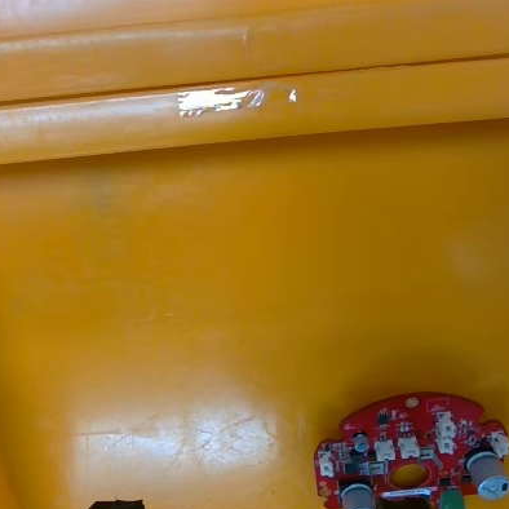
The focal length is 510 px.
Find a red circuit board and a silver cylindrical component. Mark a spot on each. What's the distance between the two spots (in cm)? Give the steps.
Red circuit board: pixel (443, 433), depth ≈ 22.6 cm
Silver cylindrical component: pixel (359, 504), depth ≈ 23.7 cm
Difference across the image ≈ 5.1 cm
Depth difference = 23.7 − 22.6 = 1.1 cm
Distance = √(difference across the image² + depth difference²) = √(5.1² + 1.1²) = 5.2 cm
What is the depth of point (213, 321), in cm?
22.5
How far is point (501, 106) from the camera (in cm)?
13.4
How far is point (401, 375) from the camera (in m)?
0.235
